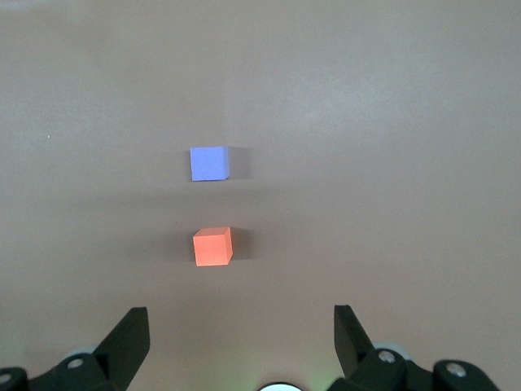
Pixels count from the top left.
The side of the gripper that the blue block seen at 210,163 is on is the left.
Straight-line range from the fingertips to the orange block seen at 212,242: forty-five centimetres.
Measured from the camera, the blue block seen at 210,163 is fifty-seven centimetres away.
